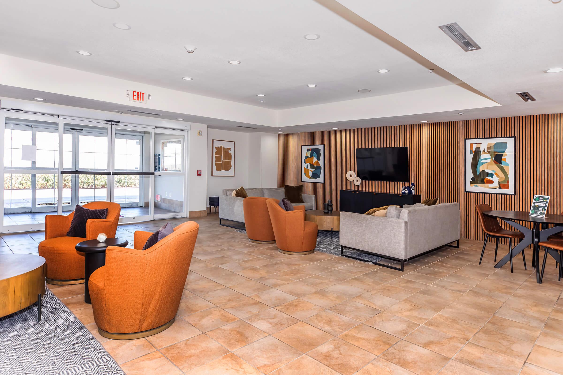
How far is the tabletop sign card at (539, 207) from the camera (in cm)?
514.5
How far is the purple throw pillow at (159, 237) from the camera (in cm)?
305.3
